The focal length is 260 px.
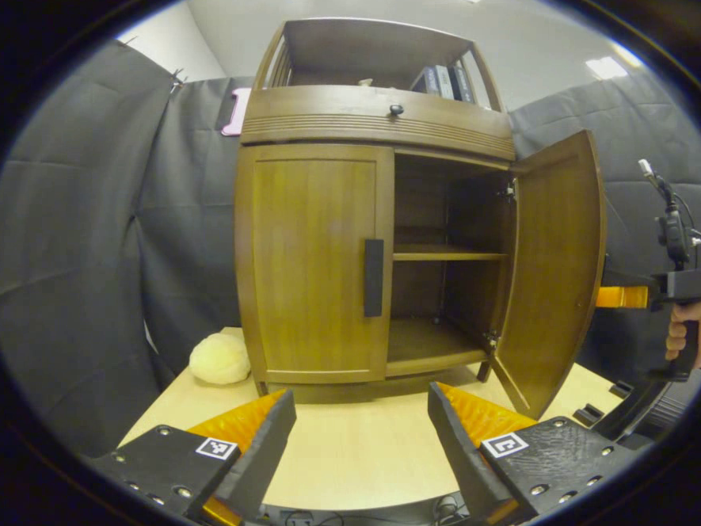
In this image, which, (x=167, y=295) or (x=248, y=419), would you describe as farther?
(x=167, y=295)

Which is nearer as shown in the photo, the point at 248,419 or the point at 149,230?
the point at 248,419

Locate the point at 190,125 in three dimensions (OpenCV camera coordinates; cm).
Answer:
(-59.5, -57.5, 66.6)

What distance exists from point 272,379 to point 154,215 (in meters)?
0.779

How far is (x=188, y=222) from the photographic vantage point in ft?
2.395

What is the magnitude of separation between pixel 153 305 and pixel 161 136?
728 mm

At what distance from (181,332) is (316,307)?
0.763m

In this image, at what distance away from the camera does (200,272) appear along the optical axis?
2.506 feet

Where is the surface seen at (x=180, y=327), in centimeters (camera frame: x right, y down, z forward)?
(-64.3, 27.4, 77.2)

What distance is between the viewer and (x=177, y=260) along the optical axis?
73.8cm

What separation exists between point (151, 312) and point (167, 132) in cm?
77.9

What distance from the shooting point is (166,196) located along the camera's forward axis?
693mm

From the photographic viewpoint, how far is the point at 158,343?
2.483ft

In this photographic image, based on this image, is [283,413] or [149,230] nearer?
[283,413]

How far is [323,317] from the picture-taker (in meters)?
0.354

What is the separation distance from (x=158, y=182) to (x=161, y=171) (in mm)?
48

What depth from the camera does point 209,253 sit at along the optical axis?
762 mm

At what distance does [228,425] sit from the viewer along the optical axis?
0.086 metres

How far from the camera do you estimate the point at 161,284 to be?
28.90 inches

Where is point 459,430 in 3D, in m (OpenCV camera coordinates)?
(0.048, 0.085, 0.082)

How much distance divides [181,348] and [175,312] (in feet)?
0.565
